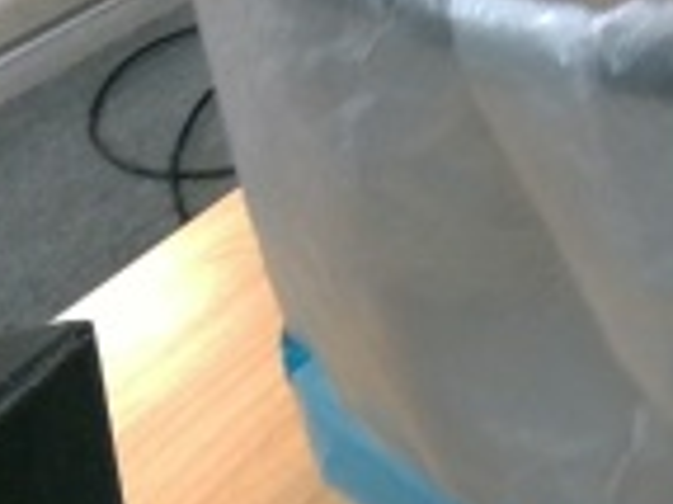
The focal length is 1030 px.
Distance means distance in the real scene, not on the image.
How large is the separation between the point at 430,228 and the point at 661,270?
0.138ft

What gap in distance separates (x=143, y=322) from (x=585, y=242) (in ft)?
1.201

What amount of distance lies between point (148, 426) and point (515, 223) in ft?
1.041

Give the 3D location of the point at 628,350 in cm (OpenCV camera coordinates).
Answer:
(4.9, 1.6, 16.8)

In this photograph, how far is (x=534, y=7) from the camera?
0.150m

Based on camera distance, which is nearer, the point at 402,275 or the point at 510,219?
the point at 510,219

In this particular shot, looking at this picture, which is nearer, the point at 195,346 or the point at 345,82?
the point at 345,82

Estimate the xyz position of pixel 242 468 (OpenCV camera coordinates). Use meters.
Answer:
(-0.037, 0.089, 0.431)

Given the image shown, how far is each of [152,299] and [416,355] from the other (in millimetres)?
323

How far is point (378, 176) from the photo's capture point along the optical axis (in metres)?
0.178

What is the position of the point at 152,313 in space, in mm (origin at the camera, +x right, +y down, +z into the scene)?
(-82, 30, 502)

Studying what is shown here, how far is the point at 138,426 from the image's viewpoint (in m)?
0.456

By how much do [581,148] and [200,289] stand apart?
37.4 cm

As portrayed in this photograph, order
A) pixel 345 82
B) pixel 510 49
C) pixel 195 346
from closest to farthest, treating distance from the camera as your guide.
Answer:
pixel 510 49, pixel 345 82, pixel 195 346

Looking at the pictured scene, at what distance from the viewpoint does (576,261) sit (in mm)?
161

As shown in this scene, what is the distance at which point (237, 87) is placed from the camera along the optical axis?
221 millimetres

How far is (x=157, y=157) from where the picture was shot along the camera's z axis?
1.607 m

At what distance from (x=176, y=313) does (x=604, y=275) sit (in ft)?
1.181

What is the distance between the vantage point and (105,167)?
1.608 meters

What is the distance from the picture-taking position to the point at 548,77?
0.482ft

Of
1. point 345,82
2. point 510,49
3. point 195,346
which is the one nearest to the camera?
point 510,49

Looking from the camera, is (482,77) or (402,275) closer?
(482,77)

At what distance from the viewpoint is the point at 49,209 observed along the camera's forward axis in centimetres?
156.0
